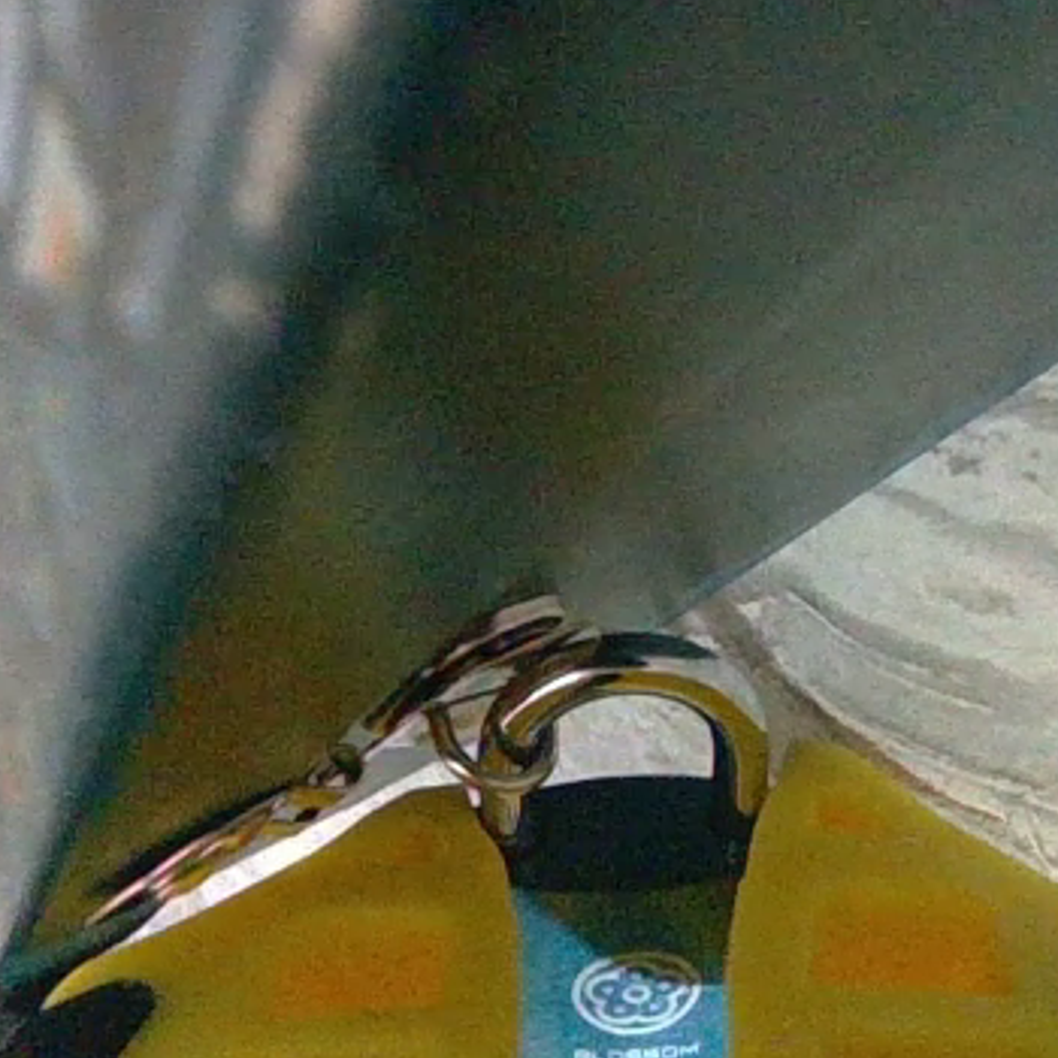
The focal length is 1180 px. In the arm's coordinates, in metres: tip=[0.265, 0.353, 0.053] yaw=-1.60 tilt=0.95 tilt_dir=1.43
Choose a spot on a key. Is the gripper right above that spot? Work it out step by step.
Key: pixel (621, 989)
Where the gripper would land: (618, 847)
Offset right in the picture ≈ 0.003 m
Offset up in the picture ≈ -0.010 m
Picture right, in the arm's axes = (cos(yaw), sin(yaw)) = (cos(-1.60), sin(-1.60)) = (-0.029, -1.000)
Picture up, in the arm's axes = (-sin(yaw), cos(yaw)) = (1.000, -0.029)
Move = offset right × picture right + offset up × picture up = 0.003 × (-0.029, -1.000) + (-0.010) × (1.000, -0.029) = (-0.010, -0.003) m
Target = tip + move = (0.265, 0.353) + (-0.010, -0.003) = (0.255, 0.350) m
Length of the move = √((-0.010)² + (-0.003)²) = 0.010 m
Lined up (within 0.02 m)? 0.010 < 0.02, so yes
